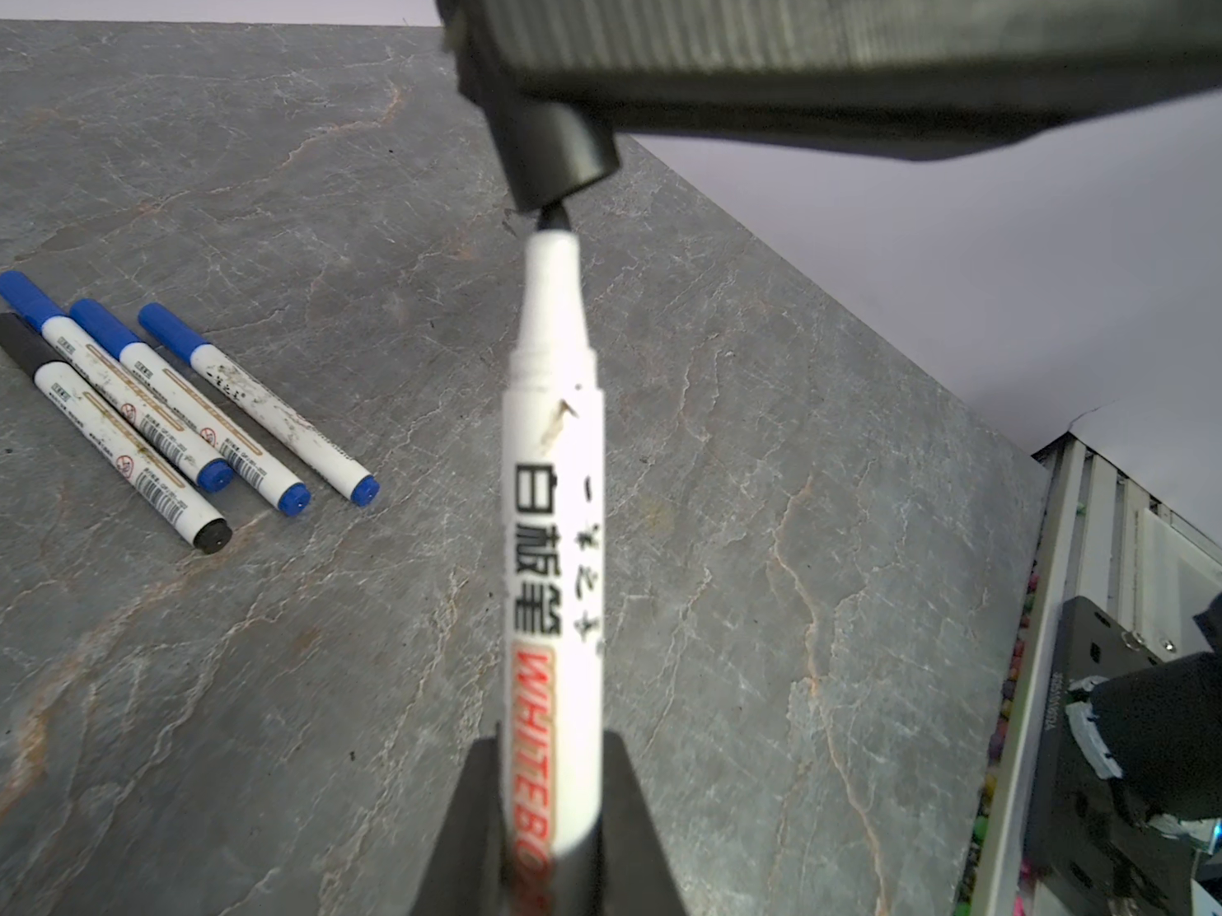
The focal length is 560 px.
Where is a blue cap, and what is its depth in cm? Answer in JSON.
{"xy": [91, 314], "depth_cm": 24.9}
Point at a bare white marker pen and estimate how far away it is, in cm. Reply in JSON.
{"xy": [553, 404], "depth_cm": 6.1}
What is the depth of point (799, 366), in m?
0.429
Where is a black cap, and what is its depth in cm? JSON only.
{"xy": [15, 334], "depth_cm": 23.3}
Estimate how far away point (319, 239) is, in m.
0.341
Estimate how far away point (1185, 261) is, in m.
0.420
